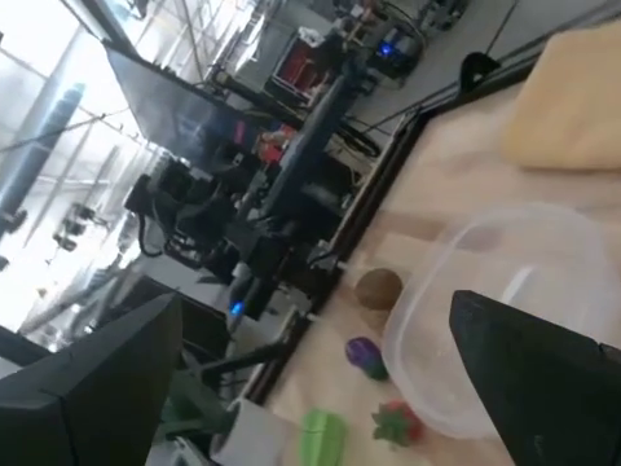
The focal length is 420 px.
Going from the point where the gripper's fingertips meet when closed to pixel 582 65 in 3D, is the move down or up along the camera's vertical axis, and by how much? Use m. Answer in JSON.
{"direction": "up", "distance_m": 0.163}

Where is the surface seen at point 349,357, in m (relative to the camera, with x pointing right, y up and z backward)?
(0.044, -0.144, -0.490)

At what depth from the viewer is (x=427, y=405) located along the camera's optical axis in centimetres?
35.8

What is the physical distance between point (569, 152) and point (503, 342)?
329 millimetres

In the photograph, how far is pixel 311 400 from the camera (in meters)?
0.592

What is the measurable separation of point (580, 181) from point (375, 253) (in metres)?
0.344

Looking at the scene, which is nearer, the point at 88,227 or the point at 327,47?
the point at 88,227

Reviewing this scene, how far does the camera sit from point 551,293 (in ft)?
1.040

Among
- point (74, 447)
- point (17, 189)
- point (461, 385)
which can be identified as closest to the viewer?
point (74, 447)

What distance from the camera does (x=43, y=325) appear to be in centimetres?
409.7

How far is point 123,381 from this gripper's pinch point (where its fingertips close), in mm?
52

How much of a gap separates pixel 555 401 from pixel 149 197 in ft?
1.832

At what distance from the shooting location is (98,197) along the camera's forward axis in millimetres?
4211

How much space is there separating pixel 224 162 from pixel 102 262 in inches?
168.80

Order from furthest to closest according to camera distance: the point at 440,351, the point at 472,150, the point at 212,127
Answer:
the point at 212,127 → the point at 472,150 → the point at 440,351

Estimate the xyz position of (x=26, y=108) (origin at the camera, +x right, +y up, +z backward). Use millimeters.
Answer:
(-2566, 1129, -3589)

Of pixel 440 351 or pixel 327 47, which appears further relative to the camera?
pixel 327 47

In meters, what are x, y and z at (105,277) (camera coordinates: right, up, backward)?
(-2.189, -0.476, -4.310)

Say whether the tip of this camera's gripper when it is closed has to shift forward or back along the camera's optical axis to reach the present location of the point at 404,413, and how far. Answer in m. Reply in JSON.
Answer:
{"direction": "forward", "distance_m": 0.258}

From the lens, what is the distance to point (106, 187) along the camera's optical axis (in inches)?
166.56

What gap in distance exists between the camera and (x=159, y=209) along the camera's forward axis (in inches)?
22.10

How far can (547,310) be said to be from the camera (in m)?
0.312

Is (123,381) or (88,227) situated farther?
(88,227)

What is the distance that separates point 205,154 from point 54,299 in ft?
12.175

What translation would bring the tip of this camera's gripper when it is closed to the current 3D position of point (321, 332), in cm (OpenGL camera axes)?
(1.5, -14.5, -59.0)

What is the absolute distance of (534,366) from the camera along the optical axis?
7.9cm

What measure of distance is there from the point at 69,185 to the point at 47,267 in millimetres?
861
